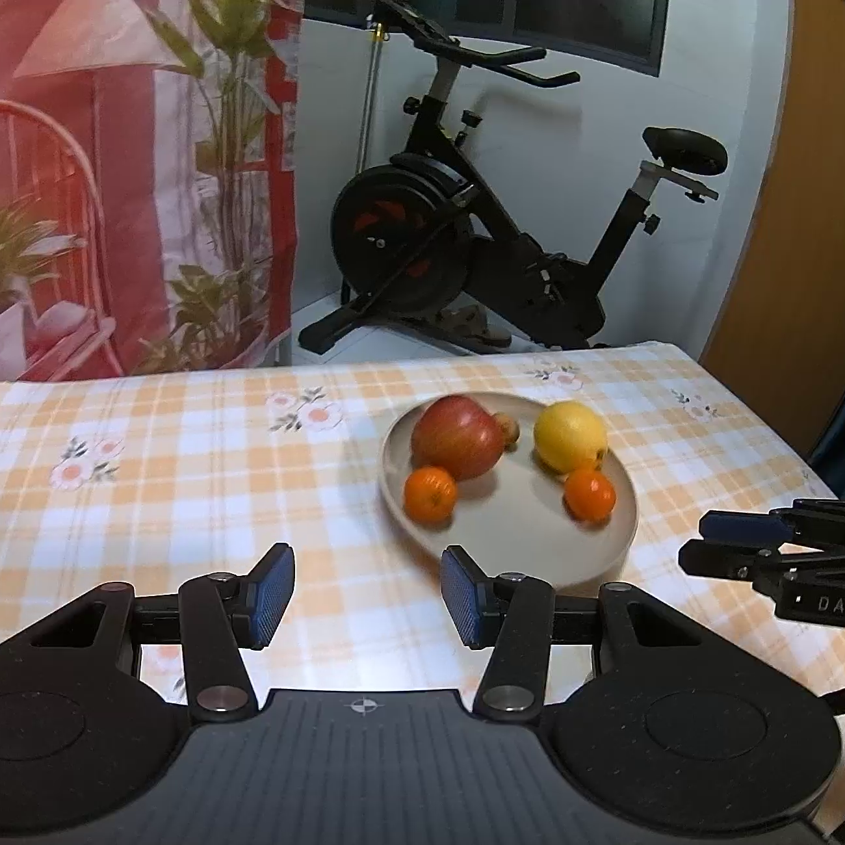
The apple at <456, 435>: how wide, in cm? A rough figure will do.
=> My estimate is 6 centimeters.
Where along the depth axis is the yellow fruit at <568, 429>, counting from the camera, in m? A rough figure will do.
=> Around 0.34 meters.
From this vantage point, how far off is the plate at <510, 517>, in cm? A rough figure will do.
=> Somewhere near 34 centimeters.
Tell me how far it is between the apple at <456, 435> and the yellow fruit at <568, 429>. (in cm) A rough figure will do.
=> Looks like 9 centimeters.
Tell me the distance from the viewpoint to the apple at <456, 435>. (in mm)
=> Its depth is about 323 millimeters.
